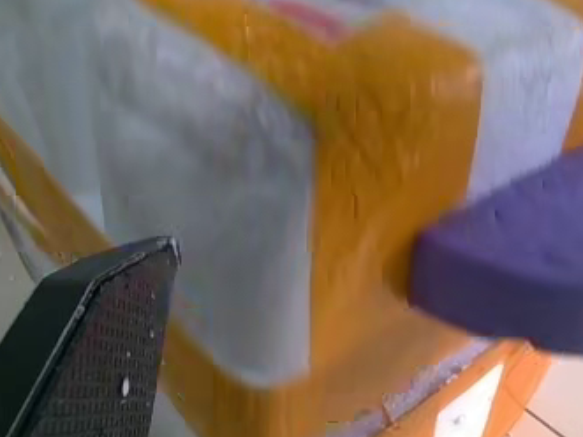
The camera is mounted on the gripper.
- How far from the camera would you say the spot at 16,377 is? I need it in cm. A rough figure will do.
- 6 cm
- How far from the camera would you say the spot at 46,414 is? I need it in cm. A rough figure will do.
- 6 cm
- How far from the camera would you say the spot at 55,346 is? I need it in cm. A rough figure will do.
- 7 cm
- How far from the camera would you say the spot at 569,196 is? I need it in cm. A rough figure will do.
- 14 cm
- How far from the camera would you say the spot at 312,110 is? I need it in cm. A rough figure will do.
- 11 cm
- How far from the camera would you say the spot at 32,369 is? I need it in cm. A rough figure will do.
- 6 cm
